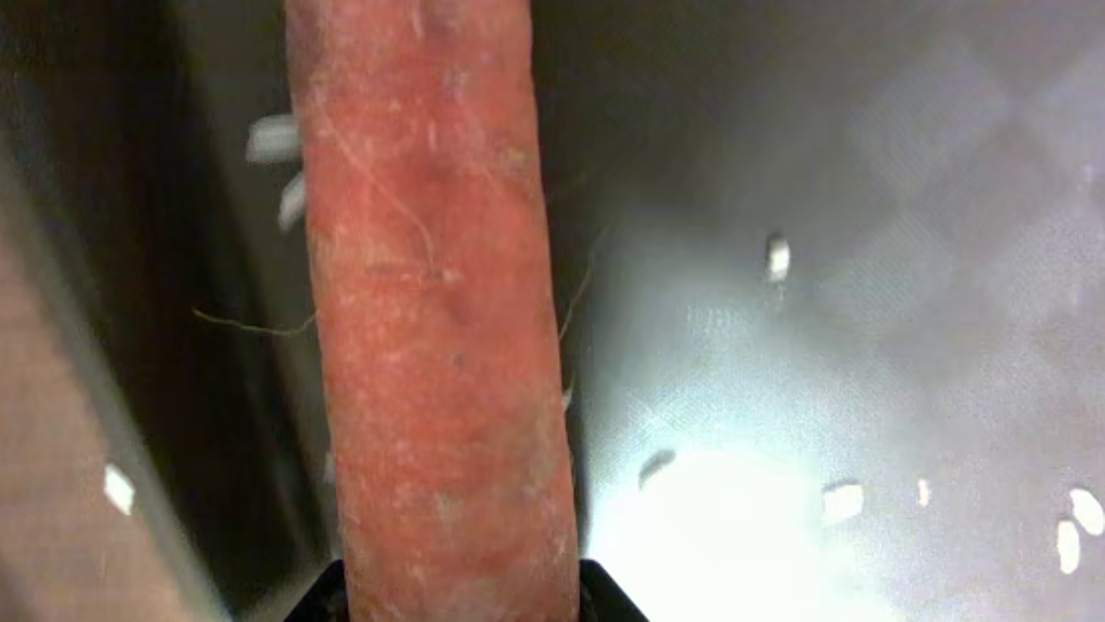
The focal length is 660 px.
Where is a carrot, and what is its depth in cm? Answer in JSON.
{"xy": [409, 67], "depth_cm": 5.3}
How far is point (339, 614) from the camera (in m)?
0.077
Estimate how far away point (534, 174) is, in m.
0.061
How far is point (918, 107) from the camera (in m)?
0.065
